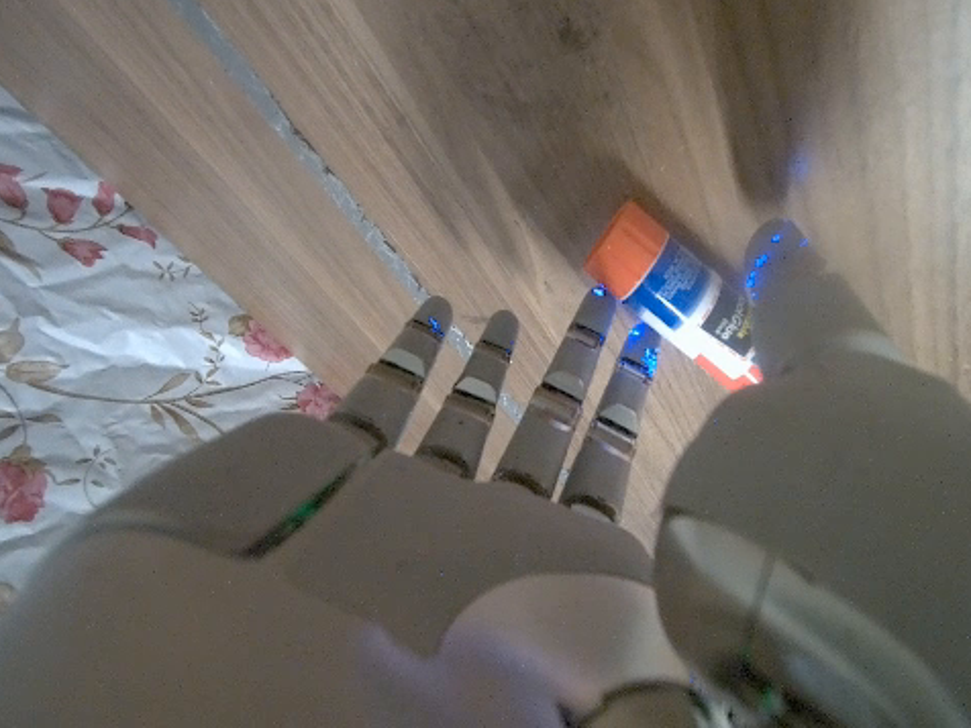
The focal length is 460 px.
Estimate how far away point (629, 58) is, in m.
0.125
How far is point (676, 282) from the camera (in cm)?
14.4
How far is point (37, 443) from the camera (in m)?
0.325
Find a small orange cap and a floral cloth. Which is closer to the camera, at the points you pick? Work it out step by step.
Small orange cap: at (635, 237), depth ≈ 14.2 cm
Floral cloth: at (82, 359), depth ≈ 34.3 cm
Compare the depths: 14.2 < 34.3
Closer: small orange cap
